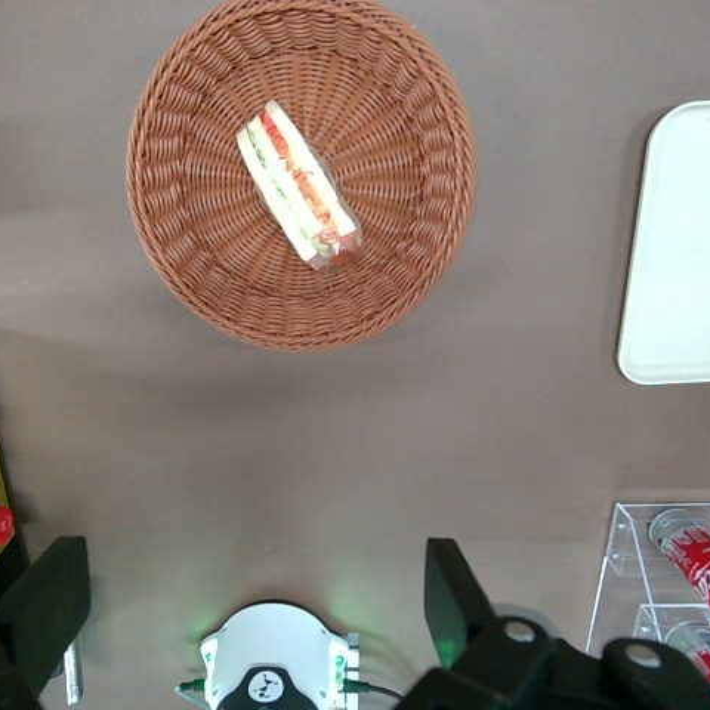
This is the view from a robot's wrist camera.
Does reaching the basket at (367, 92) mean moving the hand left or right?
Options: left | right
right

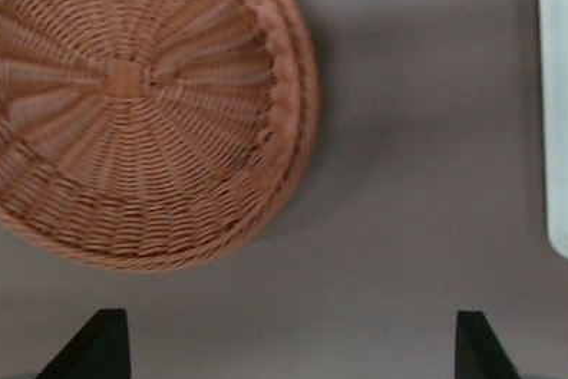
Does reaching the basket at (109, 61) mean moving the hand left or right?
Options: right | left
left

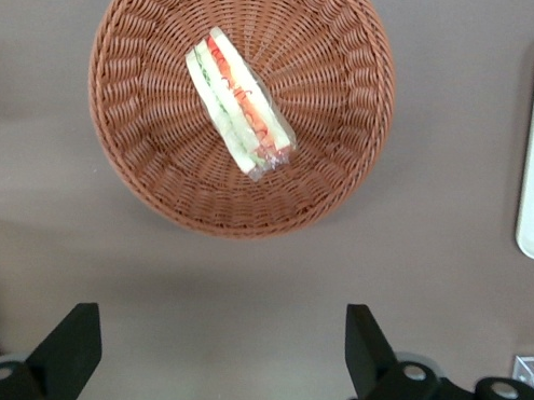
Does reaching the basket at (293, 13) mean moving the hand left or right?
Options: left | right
right

